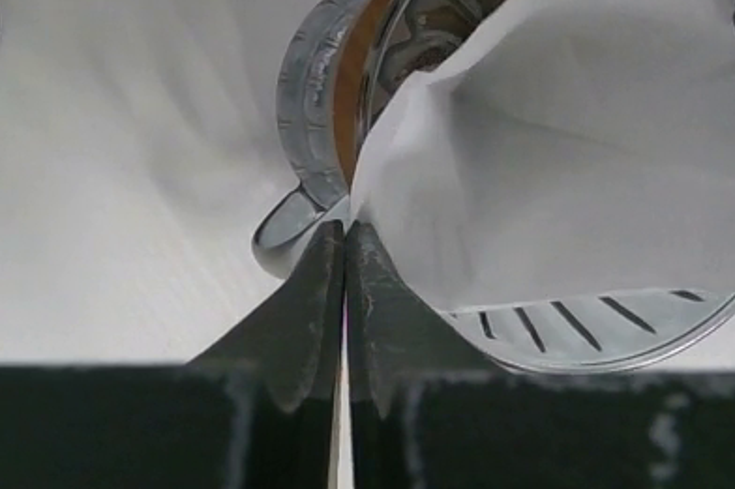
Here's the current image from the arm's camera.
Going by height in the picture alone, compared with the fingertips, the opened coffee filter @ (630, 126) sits higher.
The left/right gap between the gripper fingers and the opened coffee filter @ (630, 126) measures 64 mm to the right.
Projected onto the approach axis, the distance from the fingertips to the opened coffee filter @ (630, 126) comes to 27 mm.
